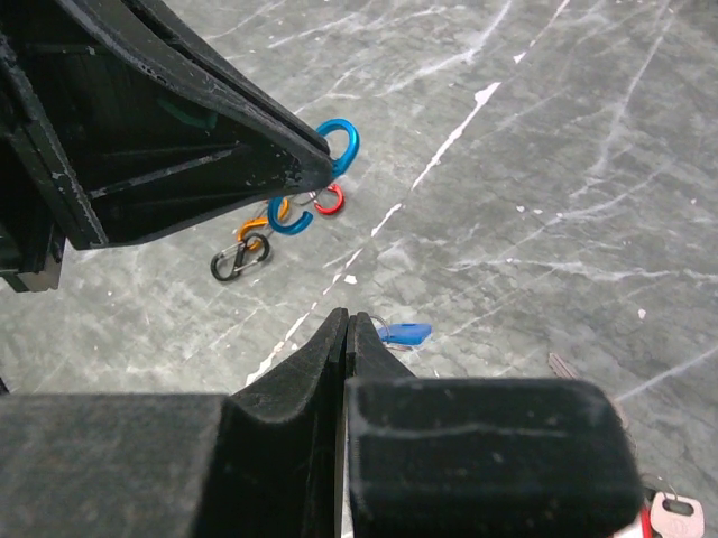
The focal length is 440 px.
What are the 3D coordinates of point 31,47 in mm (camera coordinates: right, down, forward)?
(-73, -48, 95)

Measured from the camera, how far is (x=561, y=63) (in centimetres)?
30.6

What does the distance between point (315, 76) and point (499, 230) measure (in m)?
0.200

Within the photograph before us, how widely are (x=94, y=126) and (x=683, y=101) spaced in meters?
0.322

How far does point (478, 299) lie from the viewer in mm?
278

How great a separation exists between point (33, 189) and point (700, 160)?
32.8cm

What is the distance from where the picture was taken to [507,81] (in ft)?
1.028

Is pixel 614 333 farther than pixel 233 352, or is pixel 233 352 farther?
pixel 233 352

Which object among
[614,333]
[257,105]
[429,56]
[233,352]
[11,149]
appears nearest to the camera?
[11,149]

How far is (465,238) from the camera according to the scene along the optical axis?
0.291 metres

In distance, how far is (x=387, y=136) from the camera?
1.076ft

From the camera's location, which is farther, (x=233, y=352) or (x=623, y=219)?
(x=233, y=352)

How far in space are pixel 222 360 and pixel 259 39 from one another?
0.920 feet

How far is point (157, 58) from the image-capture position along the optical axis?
4.19 inches

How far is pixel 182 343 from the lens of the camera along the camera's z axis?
329 mm

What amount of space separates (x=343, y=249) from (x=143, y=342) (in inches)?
6.86

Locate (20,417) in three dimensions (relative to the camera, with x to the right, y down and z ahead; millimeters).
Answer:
(-27, 12, 34)

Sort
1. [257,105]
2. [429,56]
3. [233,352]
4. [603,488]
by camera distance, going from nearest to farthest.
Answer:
1. [603,488]
2. [257,105]
3. [233,352]
4. [429,56]

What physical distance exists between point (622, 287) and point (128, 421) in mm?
279

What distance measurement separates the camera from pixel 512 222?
0.285m

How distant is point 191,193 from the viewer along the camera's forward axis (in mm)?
147

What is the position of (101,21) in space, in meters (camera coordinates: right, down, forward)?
(-0.057, -0.052, 0.093)
